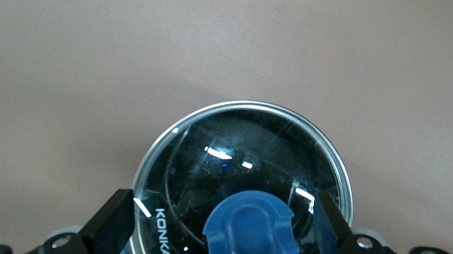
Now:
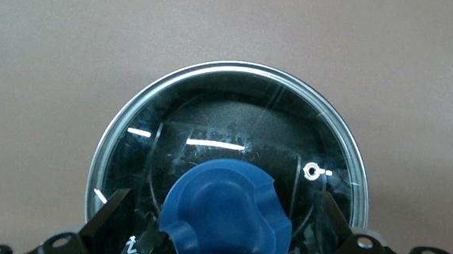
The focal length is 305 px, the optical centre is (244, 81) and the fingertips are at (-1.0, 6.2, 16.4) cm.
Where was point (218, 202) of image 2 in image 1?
[247, 221]
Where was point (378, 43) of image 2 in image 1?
[379, 102]
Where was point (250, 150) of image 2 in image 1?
[259, 169]
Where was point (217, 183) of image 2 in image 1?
[249, 207]
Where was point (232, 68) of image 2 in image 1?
[263, 108]
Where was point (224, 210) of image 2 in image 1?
[251, 228]
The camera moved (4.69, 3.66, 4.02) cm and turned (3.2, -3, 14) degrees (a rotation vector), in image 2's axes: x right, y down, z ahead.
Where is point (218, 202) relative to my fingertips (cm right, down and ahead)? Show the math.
Match in image 1: (247, 221)
Lens distortion: small
With the camera's turn undone = (247, 221) rotated by (-3.2, 3, -14) degrees = (300, 236)
Shift in x = 300 - 218 = 82 px
Pixels from centre = 300 - 244 = 56 px
Depth = (focal length · move right - pixels from centre · move ahead) / shift = (305 · 4.69 - 56 · 4.02) / 82 = (1430.45 - 225.12) / 82 = 1205.33 / 82 = 14.7 cm
Right of the camera = (x - centre x) · depth / focal length = (218 - 244) · 14.7 / 305 = -1.3 cm
Down from the camera = (y - centre y) · depth / focal length = (202 - 81) · 14.7 / 305 = 5.8 cm
Offset = (right, down, depth) - fingertips = (-1.3, 5.8, 14.7) - (-1.0, 6.2, 16.4) = (-0.3, -0.4, -1.7) cm
Between the fingers? yes
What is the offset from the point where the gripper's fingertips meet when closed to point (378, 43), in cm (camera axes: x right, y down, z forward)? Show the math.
Match in image 1: (379, 102)
Lens distortion: small
With the camera's turn undone = (379, 102) rotated by (-3.2, 3, -14) degrees = (402, 83)
Shift in y = 83 - 43 = 40 px
Pixels from centre = 83 - 81 = 2 px
Depth = (focal length · move down - pixels from centre · move ahead) / shift = (305 · 3.66 - 2 · 4.02) / 40 = (1116.3 - 8.04) / 40 = 1108.26 / 40 = 27.7 cm
Right of the camera = (x - centre x) · depth / focal length = (378 - 244) · 27.7 / 305 = 12.2 cm
Down from the camera = (y - centre y) · depth / focal length = (43 - 81) · 27.7 / 305 = -3.5 cm
Offset = (right, down, depth) - fingertips = (12.2, -3.5, 27.7) - (-1.0, 6.2, 16.4) = (13.2, -9.7, 11.3) cm
Between the fingers? no
